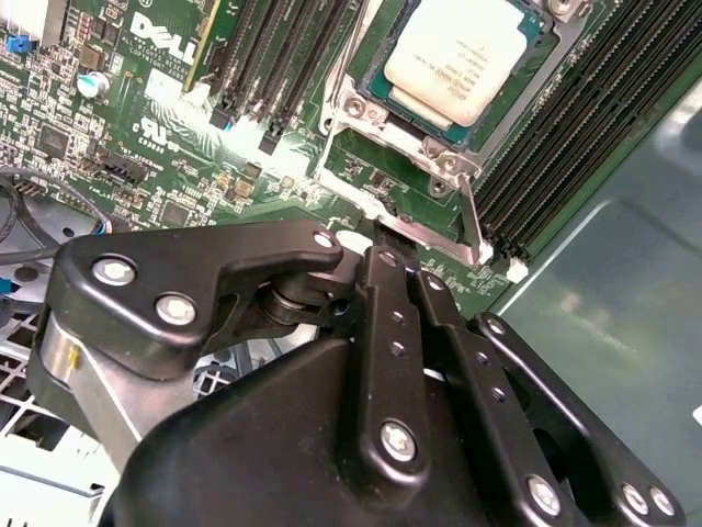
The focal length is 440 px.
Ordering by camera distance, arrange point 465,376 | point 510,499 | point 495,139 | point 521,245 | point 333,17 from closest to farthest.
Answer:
point 510,499 < point 465,376 < point 333,17 < point 495,139 < point 521,245

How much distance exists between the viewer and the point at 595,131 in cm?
18.1

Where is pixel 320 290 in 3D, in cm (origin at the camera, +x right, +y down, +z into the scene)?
(-0.7, 0.8, 11.3)

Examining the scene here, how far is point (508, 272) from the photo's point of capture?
0.201 m

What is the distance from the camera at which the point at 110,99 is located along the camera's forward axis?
0.588 feet

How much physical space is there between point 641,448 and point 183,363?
0.139m

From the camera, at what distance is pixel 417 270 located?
135 mm

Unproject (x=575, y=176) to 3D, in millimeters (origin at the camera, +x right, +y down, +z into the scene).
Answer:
(100, -38, 191)

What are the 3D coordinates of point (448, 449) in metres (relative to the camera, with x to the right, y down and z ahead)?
(0.017, 0.033, 0.075)

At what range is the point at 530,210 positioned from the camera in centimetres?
19.9

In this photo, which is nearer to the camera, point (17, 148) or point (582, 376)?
point (582, 376)

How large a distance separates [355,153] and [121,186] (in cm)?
10.9

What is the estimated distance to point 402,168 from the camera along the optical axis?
0.193 metres

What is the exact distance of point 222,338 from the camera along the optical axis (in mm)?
97

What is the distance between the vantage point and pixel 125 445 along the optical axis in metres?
0.064

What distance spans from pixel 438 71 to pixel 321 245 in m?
0.094

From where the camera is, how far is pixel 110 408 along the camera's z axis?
0.065 m

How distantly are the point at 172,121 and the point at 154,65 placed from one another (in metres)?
0.022

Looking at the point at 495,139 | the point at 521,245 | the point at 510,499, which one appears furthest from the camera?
the point at 521,245

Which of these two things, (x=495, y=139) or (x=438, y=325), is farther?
(x=495, y=139)

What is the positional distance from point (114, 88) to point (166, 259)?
13.7 centimetres

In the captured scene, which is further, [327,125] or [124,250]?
[327,125]

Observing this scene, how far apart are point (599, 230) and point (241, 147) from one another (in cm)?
16.0
